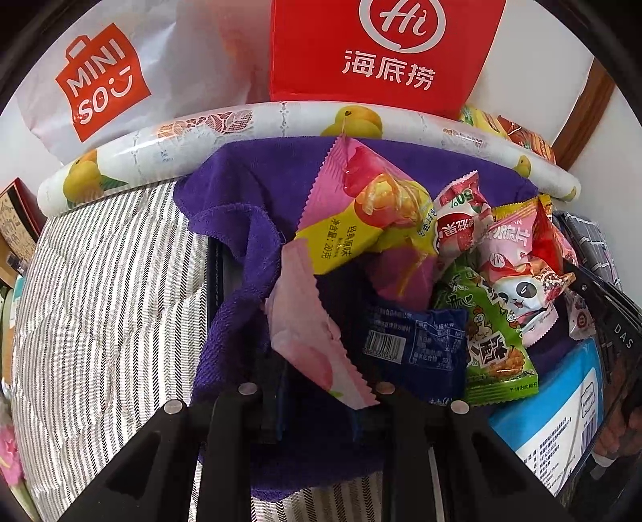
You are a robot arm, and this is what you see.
Relative to the camera, the panda packet at column 521, row 296 is deeper than the dark blue packet at column 414, row 345 by 20 millimeters.
Relative to the camera, the purple towel at column 233, row 193 is deeper than the green chicken-print packet at column 494, row 345 by 46 millimeters.
Relative to the camera, the rolled fruit-print sheet at column 280, row 120 is deeper than the pale pink packet at column 309, row 321 by 83 millimeters.
